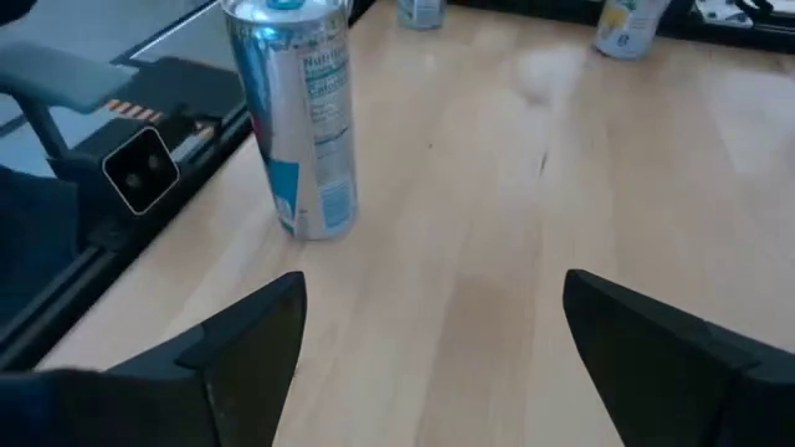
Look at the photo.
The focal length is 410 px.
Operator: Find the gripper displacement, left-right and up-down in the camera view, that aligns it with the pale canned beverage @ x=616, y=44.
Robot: Right 222 millimetres; up 85 millimetres.
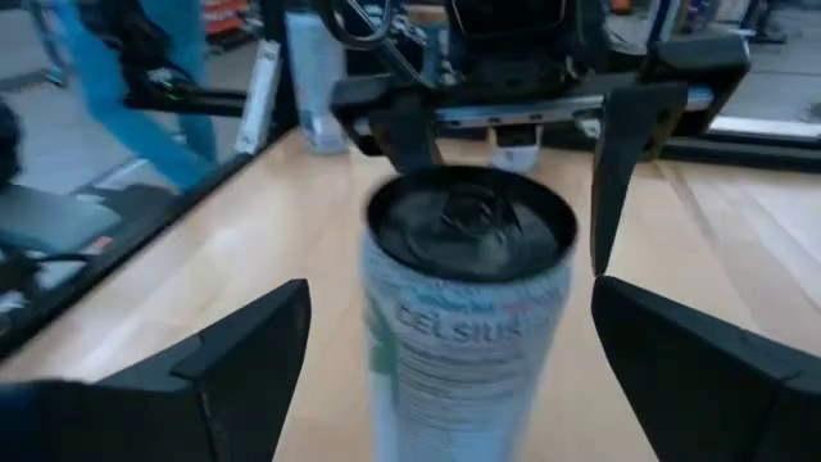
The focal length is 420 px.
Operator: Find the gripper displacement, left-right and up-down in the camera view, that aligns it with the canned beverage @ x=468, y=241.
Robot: Right 8 millimetres; up 7 millimetres.
